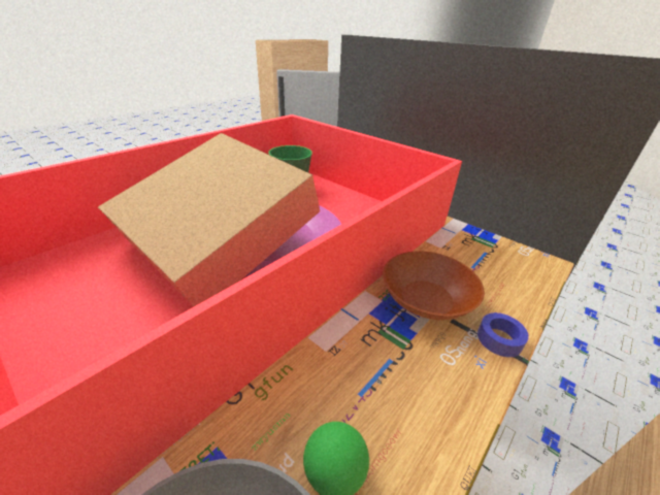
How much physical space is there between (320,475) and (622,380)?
1535 millimetres

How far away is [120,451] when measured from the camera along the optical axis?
0.788 ft

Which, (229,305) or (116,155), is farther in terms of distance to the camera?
(116,155)

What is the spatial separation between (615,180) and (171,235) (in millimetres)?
720

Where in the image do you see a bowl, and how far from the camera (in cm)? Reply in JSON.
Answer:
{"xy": [432, 285], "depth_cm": 45.8}

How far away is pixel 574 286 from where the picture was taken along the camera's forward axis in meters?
1.686

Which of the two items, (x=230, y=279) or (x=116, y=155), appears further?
(x=116, y=155)

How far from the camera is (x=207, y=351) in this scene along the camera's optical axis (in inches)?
10.51

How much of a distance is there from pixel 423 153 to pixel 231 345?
444 mm

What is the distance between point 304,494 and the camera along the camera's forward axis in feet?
0.717

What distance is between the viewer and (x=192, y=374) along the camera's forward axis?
26.5 cm

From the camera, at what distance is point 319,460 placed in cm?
23.4

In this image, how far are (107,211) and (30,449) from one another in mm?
331

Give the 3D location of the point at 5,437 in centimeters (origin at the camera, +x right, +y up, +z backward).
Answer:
(-17.3, -10.1, -17.7)

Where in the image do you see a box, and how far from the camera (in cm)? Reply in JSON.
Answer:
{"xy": [213, 215], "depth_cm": 41.3}

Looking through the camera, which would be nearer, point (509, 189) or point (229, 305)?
point (229, 305)

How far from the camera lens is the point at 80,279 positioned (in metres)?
0.443

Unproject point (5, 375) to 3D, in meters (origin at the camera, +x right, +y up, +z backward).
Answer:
(-0.311, -0.123, -0.317)

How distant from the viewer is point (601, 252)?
1953mm

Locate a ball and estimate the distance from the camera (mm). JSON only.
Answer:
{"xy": [336, 459], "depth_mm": 232}
